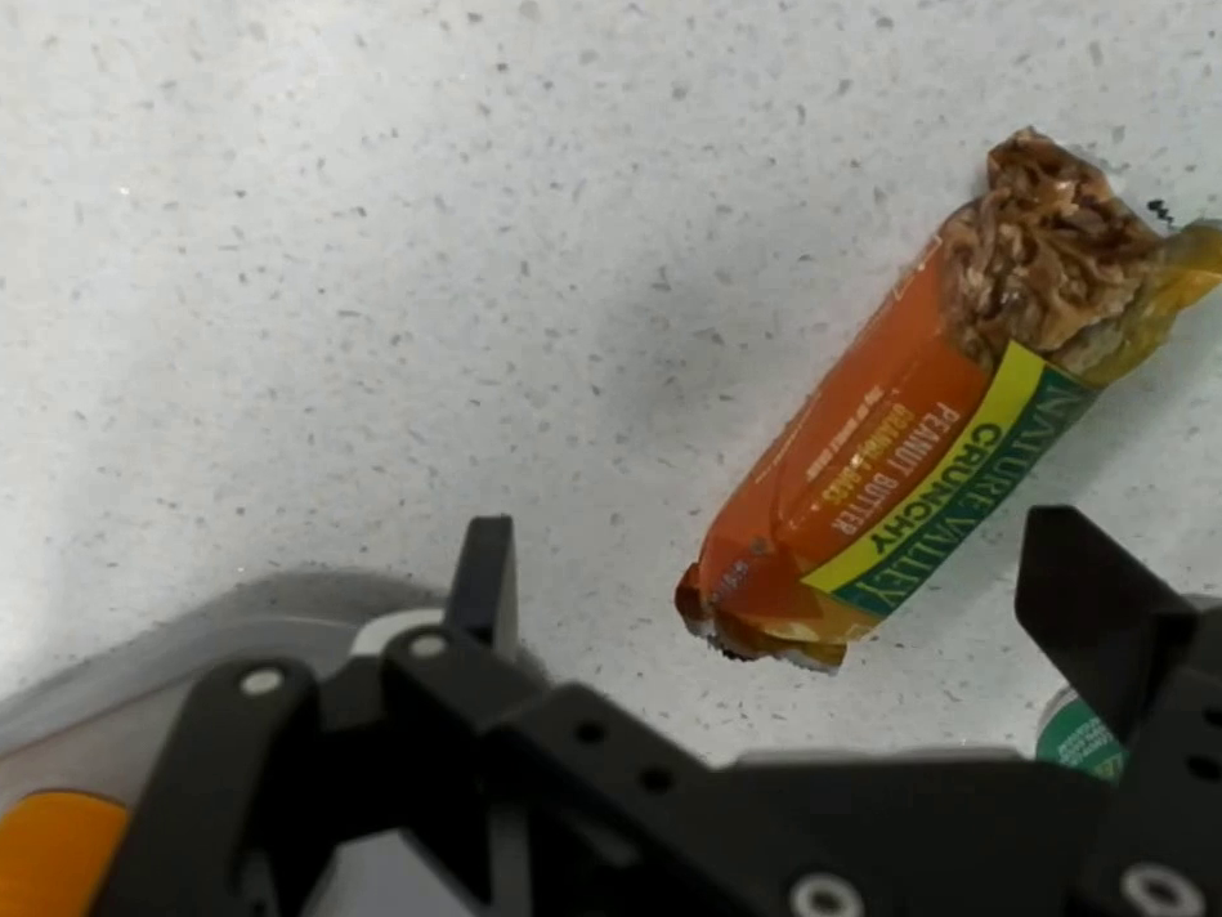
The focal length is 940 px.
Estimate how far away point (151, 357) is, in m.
0.215
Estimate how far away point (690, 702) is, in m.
0.258
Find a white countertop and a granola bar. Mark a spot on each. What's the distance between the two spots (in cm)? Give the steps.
White countertop: at (144, 312), depth: about 20.9 cm
Granola bar: at (893, 441), depth: about 18.0 cm
Difference in the image plane: about 16.0 cm
Depth difference = 20.9 - 18.0 = 2.9 cm
Distance = sqrt(difference in the image plane^2 + depth difference^2) = sqrt(16.0^2 + 2.9^2) = 16.3 cm
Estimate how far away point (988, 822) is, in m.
0.085
